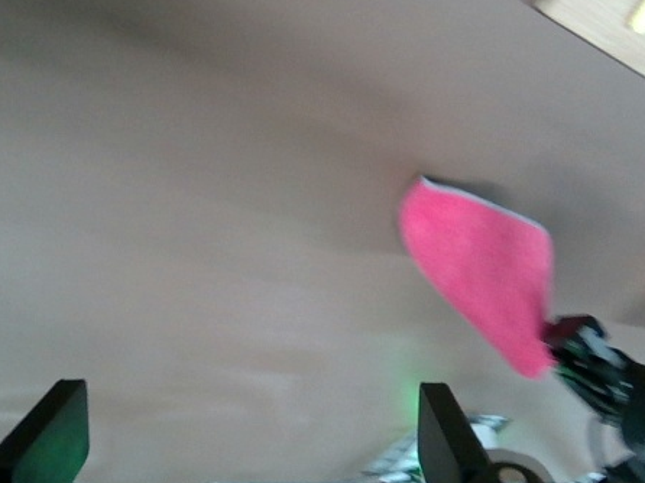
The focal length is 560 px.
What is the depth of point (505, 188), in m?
0.60
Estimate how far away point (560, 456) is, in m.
1.30
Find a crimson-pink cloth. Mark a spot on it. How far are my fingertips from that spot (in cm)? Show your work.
Where the fingertips would meet: at (255, 393), depth ~ 16.4 cm
Crimson-pink cloth: at (480, 253), depth ~ 60.0 cm
Ahead = object depth - fingertip depth = 60.0 - 16.4 = 43.6 cm
Right of the fingertips ~ 21.4 cm
Down from the fingertips ~ 1.6 cm
Total distance = sqrt(ahead**2 + right**2 + down**2) = sqrt(43.6**2 + 21.4**2 + 1.6**2) = 48.6 cm
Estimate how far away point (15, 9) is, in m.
0.36
